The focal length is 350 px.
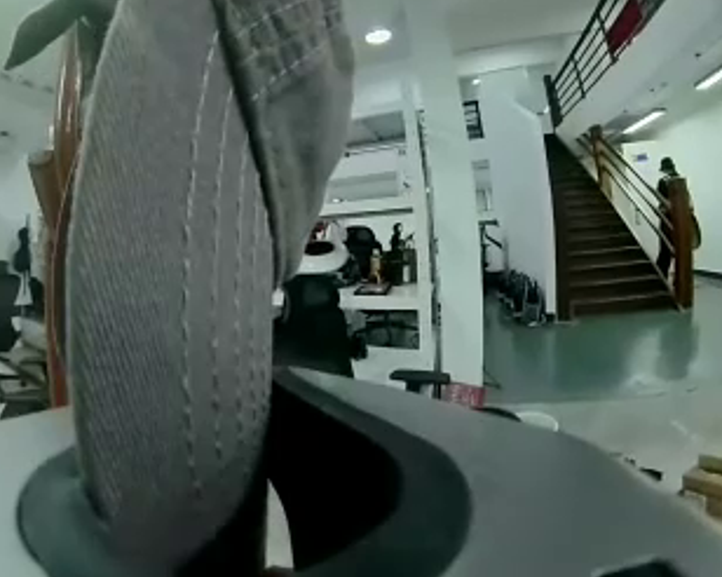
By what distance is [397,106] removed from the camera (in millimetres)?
1513

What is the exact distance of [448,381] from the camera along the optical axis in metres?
1.479

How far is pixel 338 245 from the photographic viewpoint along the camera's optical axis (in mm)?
1999

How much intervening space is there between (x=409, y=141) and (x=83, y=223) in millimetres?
1566

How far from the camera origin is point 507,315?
13.759 ft

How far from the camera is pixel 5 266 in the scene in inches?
91.50

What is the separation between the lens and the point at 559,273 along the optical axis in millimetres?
3824

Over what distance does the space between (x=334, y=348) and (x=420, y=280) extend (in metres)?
0.450

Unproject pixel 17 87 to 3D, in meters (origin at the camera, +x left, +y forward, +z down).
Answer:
(3.178, 1.922, -1.765)

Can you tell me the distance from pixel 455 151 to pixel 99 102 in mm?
1953

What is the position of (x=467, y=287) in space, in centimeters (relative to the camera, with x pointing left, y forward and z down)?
(-54.4, 189.6, 0.3)

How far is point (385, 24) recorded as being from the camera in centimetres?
192.5

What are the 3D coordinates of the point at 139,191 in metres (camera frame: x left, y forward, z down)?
(0.037, 0.051, -0.016)

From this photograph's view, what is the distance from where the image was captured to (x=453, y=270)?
1901mm

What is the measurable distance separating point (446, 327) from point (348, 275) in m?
0.583

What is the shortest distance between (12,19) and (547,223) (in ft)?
15.931

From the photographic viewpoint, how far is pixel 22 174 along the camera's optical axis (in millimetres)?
3182
